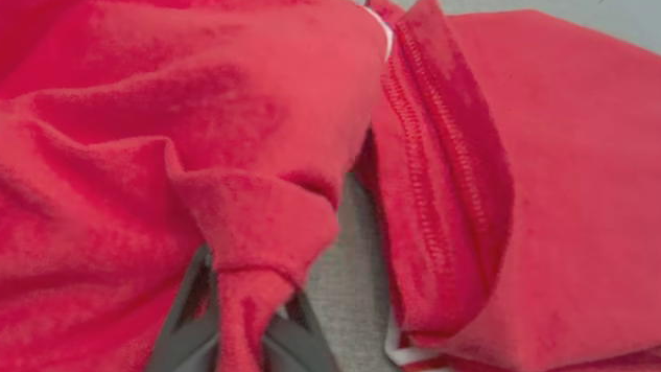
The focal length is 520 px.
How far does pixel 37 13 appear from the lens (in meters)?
0.14

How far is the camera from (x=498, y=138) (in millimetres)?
164

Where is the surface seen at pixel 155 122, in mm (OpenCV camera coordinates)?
(-42, -15, 119)

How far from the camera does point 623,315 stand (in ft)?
0.52

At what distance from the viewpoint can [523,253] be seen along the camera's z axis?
0.485 feet

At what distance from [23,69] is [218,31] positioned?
0.206ft

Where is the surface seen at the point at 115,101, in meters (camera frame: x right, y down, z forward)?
(-0.051, -0.021, 0.118)

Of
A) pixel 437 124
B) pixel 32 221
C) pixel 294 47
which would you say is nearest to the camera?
pixel 32 221

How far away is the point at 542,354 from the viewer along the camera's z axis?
0.14m

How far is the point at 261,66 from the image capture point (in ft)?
0.39

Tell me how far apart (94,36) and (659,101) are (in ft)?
0.72

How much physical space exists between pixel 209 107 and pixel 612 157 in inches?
5.86

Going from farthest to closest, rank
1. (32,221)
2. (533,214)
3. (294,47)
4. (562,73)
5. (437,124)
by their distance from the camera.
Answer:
1. (562,73)
2. (437,124)
3. (533,214)
4. (294,47)
5. (32,221)

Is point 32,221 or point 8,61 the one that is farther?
point 8,61

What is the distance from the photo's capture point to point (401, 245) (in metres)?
0.16

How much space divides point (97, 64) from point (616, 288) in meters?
0.16

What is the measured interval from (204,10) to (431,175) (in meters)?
0.09

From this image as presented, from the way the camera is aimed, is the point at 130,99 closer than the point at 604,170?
Yes

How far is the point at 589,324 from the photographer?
15.1 cm

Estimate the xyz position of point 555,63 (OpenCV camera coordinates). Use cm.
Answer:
(8.6, -4.8, 22.5)

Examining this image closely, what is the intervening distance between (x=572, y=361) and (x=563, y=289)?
0.062 ft

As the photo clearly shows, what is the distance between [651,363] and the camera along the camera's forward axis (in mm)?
182

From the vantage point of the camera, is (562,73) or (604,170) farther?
(562,73)
